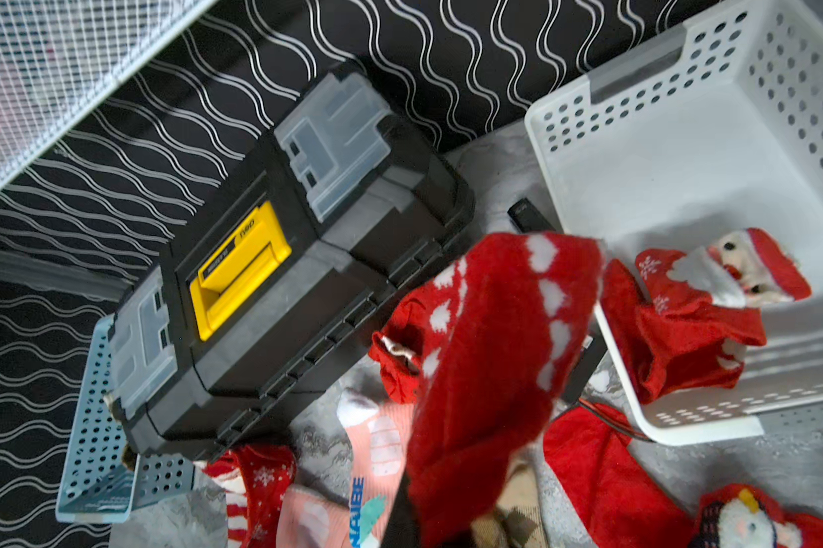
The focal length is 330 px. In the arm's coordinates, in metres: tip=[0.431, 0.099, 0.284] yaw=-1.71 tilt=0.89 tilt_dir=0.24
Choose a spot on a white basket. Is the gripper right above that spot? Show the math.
White basket: at (734, 127)
Going straight down, the gripper lands at: (546, 435)
Error right in the image ≈ 0.203 m
Error up in the image ≈ 0.266 m
Image right, in the arm's axes = (cos(yaw), sin(yaw)) = (cos(-1.71), sin(-1.71)) = (-0.139, -0.990)
Image up, in the arm's axes = (-sin(yaw), cos(yaw)) = (0.990, -0.139)
Move = error right × image right + error up × image up = 0.203 × (-0.139, -0.990) + 0.266 × (0.990, -0.139) = (0.235, -0.238) m
Goal = tip + move = (0.431, 0.099) + (0.235, -0.238) = (0.666, -0.139) m
Length of the move = √(0.235² + (-0.238)²) = 0.334 m
Lined up (within 0.02 m)? 0.334 ≥ 0.02, so no
